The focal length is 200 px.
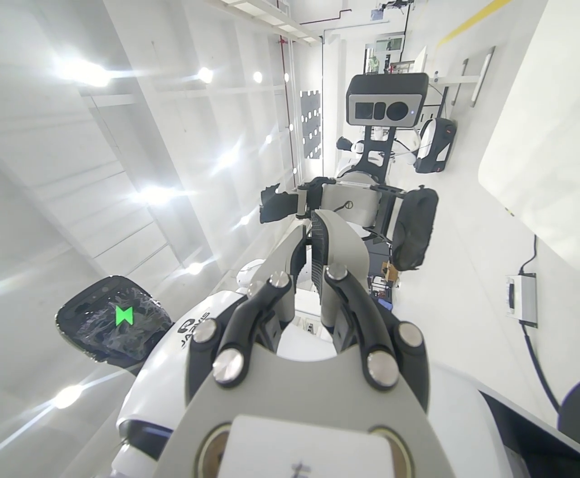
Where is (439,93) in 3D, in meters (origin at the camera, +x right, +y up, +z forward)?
(1.791, 1.755, 2.732)

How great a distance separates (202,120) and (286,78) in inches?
150.61

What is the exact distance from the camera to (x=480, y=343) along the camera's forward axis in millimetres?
1499

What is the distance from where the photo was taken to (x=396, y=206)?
0.585 ft

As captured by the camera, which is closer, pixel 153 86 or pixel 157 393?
pixel 157 393

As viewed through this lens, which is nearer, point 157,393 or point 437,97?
point 157,393

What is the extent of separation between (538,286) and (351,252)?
1.600m

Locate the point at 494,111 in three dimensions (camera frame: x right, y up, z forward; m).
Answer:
(1.598, 0.959, 1.730)

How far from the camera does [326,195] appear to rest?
0.210 meters

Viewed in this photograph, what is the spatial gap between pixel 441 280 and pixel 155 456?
2.607 metres

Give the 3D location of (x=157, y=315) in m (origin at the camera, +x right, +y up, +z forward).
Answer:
(-0.389, -0.239, 0.523)

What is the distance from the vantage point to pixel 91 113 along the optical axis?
11.472 feet

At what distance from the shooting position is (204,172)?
509.2 centimetres

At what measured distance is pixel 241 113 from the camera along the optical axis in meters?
5.773

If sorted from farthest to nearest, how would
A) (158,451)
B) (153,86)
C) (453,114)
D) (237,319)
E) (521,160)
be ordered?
(153,86)
(453,114)
(521,160)
(158,451)
(237,319)

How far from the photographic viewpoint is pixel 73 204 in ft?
11.295

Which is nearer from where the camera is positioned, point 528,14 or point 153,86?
point 528,14

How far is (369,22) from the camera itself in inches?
226.09

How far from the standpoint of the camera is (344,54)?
6282 millimetres

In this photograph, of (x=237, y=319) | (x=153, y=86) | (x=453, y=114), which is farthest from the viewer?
(x=153, y=86)

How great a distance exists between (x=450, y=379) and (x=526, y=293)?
3.936 feet

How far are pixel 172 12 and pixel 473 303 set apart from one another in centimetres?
694.0

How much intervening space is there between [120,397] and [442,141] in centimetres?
673.0
